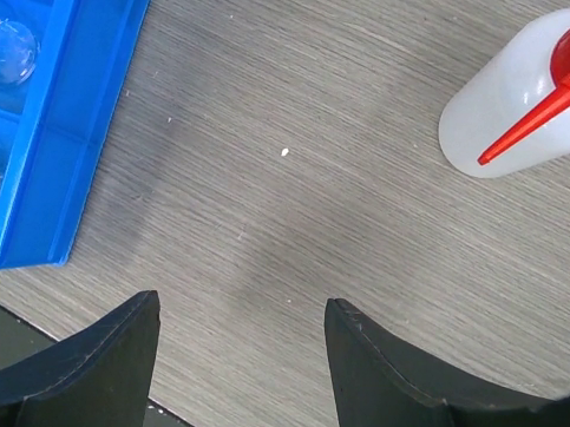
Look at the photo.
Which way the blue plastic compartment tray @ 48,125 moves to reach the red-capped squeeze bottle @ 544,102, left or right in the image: right.
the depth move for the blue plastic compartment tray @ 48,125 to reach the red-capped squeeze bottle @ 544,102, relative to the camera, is closer
